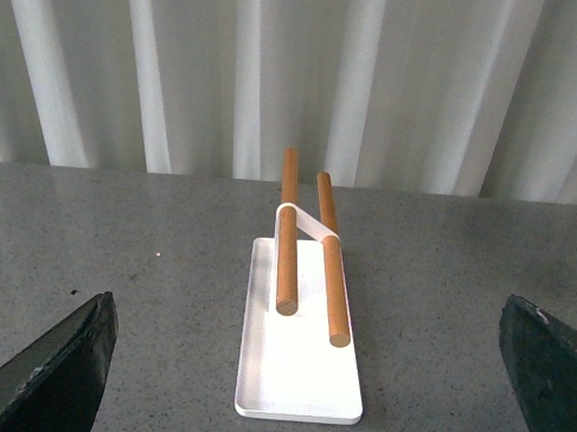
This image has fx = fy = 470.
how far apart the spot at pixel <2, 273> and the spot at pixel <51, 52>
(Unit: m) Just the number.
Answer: 0.312
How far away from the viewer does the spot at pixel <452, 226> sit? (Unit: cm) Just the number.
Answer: 66.8
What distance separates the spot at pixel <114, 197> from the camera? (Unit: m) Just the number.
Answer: 0.668
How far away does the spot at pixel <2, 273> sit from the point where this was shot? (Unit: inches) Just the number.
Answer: 20.1
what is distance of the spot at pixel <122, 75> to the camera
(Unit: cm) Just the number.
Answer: 68.9
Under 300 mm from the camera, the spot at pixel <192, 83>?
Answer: No.
